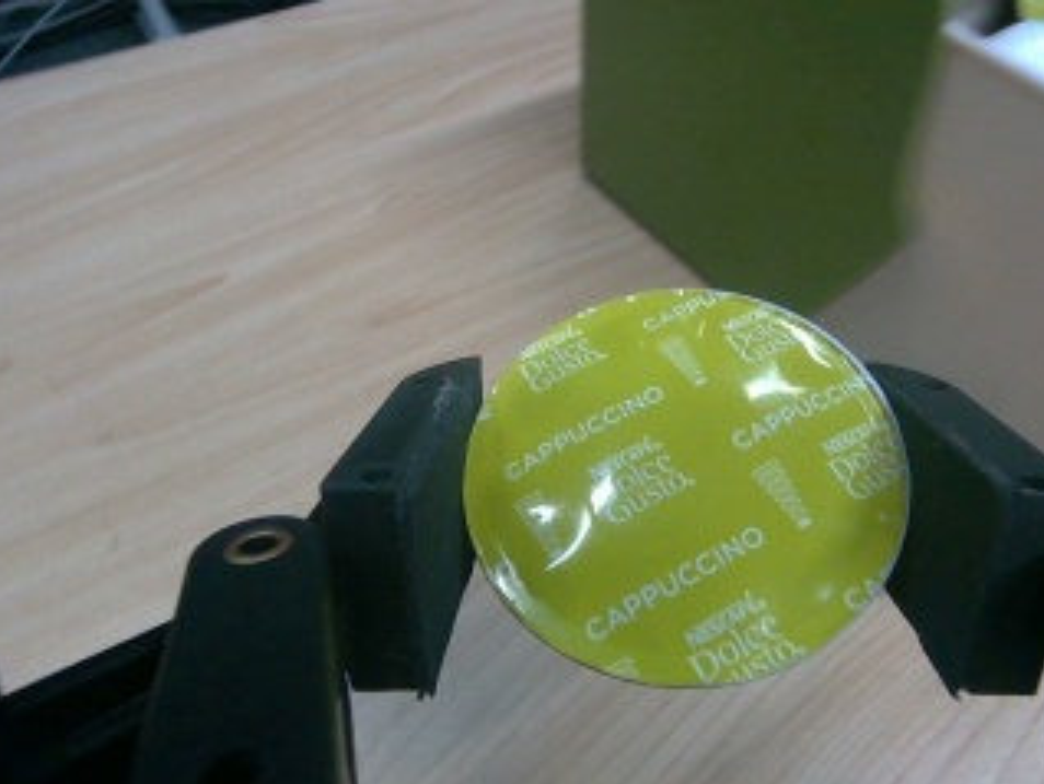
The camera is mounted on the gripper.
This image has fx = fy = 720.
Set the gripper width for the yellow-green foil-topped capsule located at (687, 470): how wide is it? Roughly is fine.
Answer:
5cm
